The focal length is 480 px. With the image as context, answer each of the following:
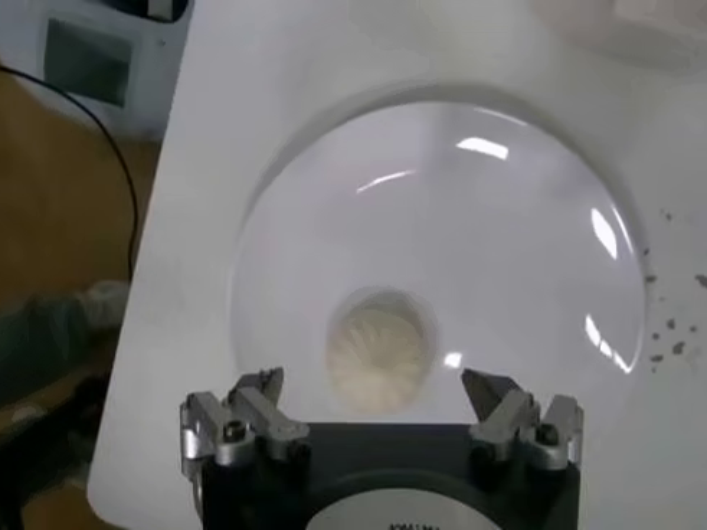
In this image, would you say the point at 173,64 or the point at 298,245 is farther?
the point at 173,64

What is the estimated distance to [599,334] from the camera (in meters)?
0.36

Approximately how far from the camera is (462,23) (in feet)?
1.19

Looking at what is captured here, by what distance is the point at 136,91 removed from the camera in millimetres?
903

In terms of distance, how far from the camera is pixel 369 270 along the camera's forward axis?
0.37m

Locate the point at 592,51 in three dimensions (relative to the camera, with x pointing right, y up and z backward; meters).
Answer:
(0.180, 0.161, -0.359)

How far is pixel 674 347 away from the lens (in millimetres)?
374

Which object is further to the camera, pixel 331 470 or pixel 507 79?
pixel 507 79

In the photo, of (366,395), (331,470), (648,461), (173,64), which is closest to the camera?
(331,470)

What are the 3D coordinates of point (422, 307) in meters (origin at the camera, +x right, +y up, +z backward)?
(0.054, -0.033, -0.376)

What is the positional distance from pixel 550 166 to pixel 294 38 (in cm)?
21.6

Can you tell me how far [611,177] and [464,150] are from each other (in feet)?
0.39

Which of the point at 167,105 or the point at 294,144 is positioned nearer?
the point at 294,144

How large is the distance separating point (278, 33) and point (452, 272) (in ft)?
0.75

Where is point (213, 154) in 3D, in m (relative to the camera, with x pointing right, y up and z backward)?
(-0.111, 0.087, -0.380)

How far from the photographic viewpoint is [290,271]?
0.37m

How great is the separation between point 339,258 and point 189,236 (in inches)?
4.88

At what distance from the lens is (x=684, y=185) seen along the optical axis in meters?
0.36

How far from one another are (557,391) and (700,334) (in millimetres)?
121

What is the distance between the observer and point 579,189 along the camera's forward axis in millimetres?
347

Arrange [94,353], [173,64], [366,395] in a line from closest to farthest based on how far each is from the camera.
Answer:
[366,395] → [173,64] → [94,353]

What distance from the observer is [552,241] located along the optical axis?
1.187 ft

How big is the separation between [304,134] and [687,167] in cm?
29.5
